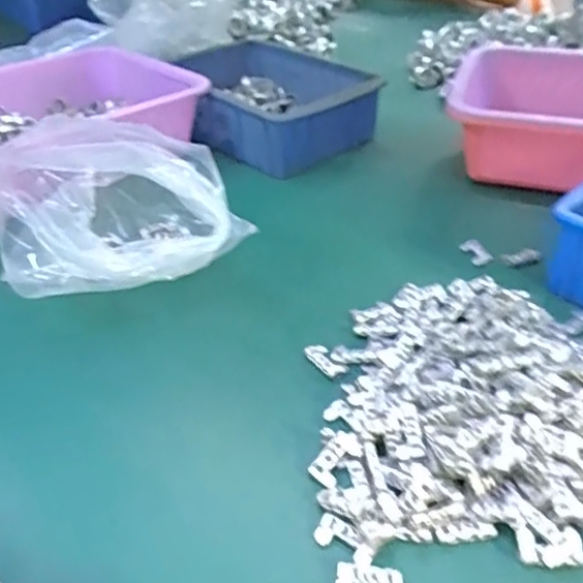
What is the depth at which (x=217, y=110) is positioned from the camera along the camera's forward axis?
0.665 metres

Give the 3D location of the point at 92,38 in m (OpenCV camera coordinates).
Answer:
(-0.258, -0.328, 0.769)

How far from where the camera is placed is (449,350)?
1.247 ft

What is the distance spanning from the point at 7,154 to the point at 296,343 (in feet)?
0.877

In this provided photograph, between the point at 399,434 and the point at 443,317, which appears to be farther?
the point at 443,317

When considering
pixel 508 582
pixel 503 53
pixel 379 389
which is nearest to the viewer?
pixel 508 582

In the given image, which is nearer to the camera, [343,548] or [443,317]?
[343,548]

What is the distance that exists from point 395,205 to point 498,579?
38.0 cm

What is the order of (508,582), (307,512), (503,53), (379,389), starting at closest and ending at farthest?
(508,582)
(307,512)
(379,389)
(503,53)

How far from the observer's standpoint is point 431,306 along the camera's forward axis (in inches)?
17.56

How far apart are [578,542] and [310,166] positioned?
0.443 metres

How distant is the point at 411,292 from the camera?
457 millimetres

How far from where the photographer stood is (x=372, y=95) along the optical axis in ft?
2.216

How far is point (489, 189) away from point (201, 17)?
0.453 m

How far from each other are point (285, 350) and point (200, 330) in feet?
0.229

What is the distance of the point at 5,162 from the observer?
452mm

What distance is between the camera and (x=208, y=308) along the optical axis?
1.495 feet

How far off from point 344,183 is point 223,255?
18.9cm

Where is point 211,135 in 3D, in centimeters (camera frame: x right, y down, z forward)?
(-9.3, -18.1, 69.0)

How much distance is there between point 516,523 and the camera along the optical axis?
0.981 ft

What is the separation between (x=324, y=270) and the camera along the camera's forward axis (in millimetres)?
511

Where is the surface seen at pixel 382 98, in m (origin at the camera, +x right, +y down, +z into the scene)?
(0.125, -0.264, 0.811)

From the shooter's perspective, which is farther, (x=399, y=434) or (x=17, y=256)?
(x=17, y=256)
